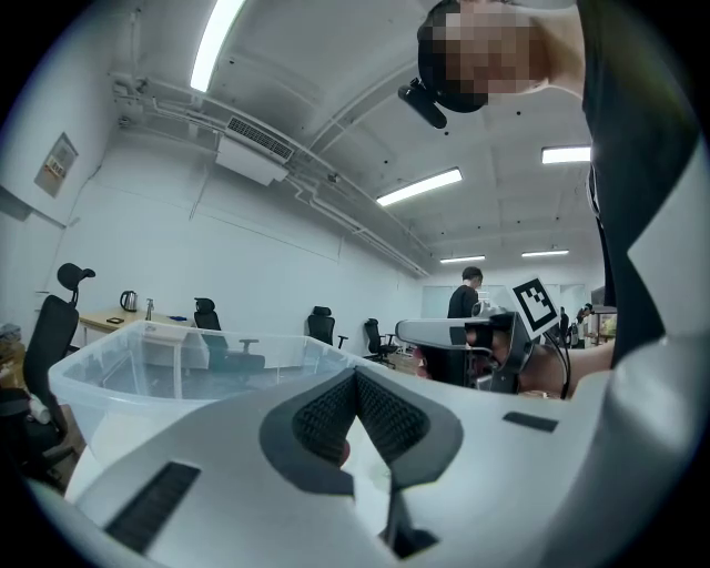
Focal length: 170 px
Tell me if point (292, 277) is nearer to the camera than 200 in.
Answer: yes
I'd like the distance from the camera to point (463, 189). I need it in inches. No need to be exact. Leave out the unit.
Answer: 113
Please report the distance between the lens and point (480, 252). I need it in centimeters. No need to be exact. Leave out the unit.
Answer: 495
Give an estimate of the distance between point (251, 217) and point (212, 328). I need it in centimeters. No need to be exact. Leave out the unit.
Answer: 177
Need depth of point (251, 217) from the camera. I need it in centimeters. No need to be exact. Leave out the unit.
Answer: 234
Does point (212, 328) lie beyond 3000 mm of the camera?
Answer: no
